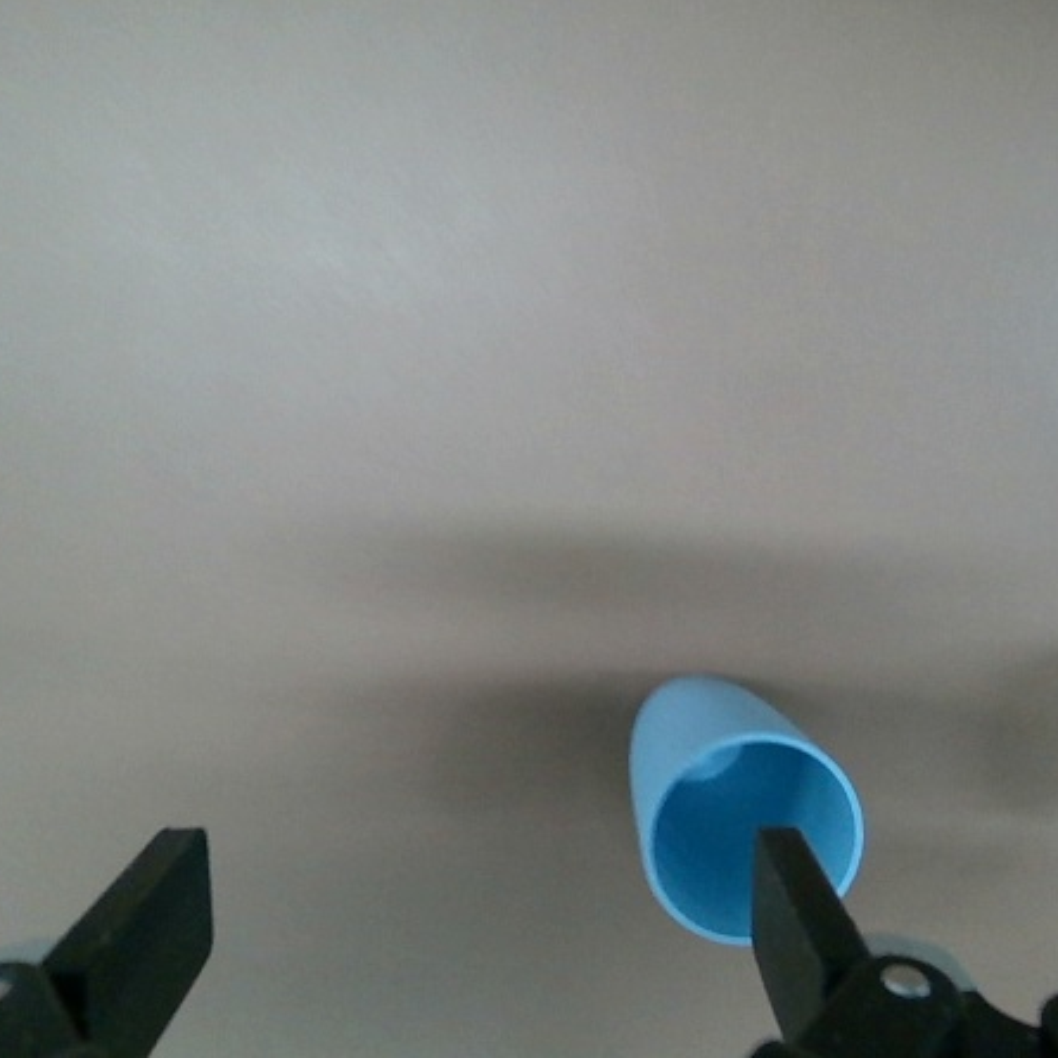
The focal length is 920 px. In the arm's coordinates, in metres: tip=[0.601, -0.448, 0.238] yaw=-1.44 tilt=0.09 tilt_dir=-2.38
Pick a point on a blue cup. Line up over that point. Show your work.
Blue cup: pixel (727, 772)
Where the gripper would land: (488, 577)
Error right in the image ≈ 0.088 m
Error up in the image ≈ -0.072 m
Image right, in the arm's axes = (cos(yaw), sin(yaw)) = (cos(-1.44), sin(-1.44)) = (0.130, -0.991)
Image up, in the arm's axes = (-sin(yaw), cos(yaw)) = (0.991, 0.130)
Move = error right × image right + error up × image up = 0.088 × (0.130, -0.991) + (-0.072) × (0.991, 0.130) = (-0.060, -0.097) m
Target = tip + move = (0.601, -0.448) + (-0.060, -0.097) = (0.541, -0.545) m
Length of the move = √((-0.060)² + (-0.097)²) = 0.114 m
Lined up before the move (within 0.02 m)? 0.114 ≥ 0.02, so no
